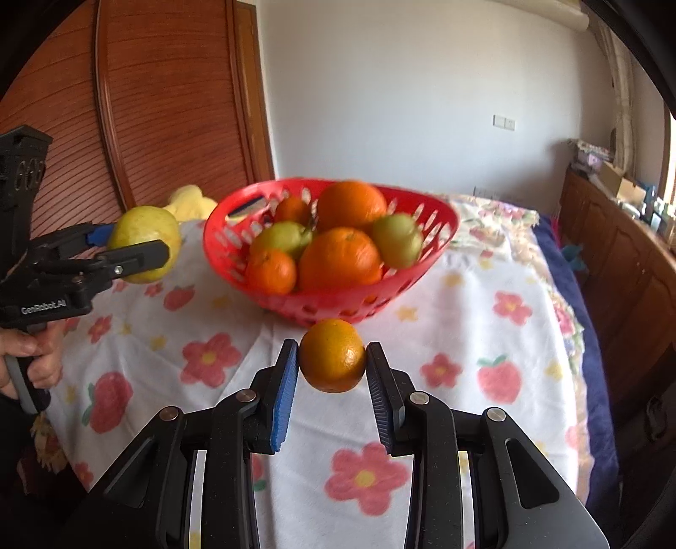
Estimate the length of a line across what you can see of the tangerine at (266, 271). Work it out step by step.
Physical size ≈ 4.4 cm
Edge pixels: (244, 271), (296, 271)
Size in the image = 296 − 244 = 52 px
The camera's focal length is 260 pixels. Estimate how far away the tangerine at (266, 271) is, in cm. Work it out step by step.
Depth = focal length × physical size / size in the image = 260 × 4.4 / 52 = 22.0 cm
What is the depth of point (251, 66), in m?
1.54
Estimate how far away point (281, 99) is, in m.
1.82
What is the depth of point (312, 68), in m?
1.56
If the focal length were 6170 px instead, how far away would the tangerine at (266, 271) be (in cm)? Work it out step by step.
Depth = focal length × physical size / size in the image = 6170 × 4.4 / 52 = 522.1 cm
